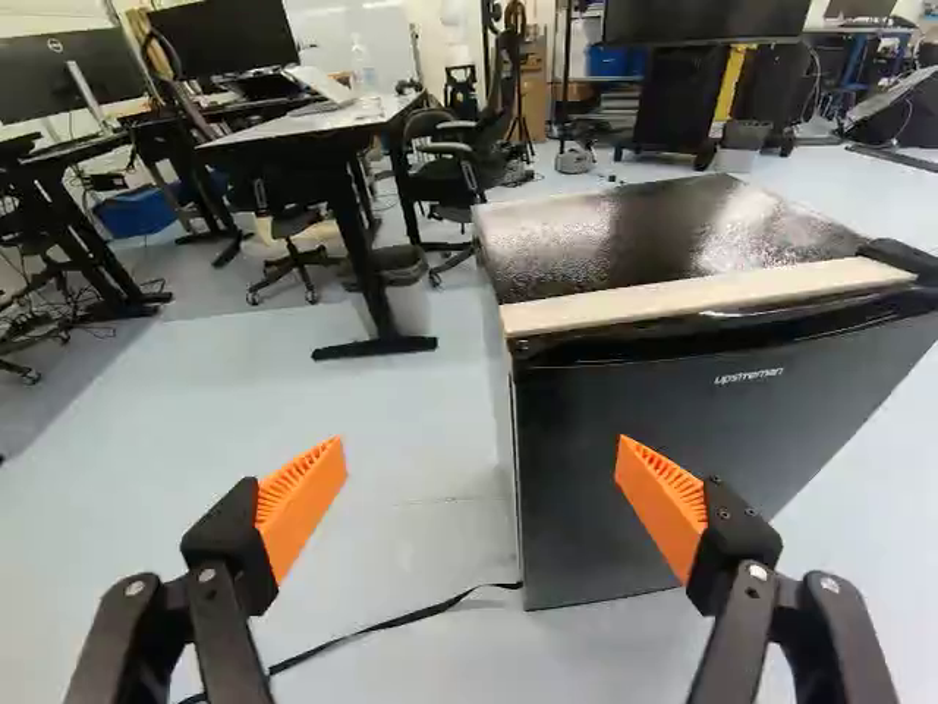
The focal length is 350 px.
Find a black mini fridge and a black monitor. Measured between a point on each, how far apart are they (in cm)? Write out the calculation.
Black mini fridge: at (748, 392), depth ≈ 36.5 cm
Black monitor: at (663, 22), depth ≈ 285.0 cm
Offset across the image ≈ 318.3 cm
Depth offset = 285.0 - 36.5 = 248.5 cm
Straight-line distance = sqrt(offset across the image^2 + depth offset^2) = sqrt(318.3^2 + 248.5^2) = 403.8 cm
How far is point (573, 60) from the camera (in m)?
3.782
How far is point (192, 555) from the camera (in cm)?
10.1
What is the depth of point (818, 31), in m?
3.982
